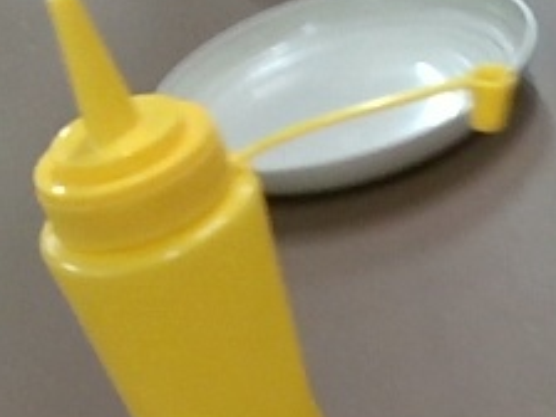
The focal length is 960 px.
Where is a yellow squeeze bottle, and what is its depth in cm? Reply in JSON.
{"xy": [157, 249], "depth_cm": 18.0}
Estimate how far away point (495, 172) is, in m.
0.414
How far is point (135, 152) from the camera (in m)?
0.174
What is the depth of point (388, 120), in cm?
46.1
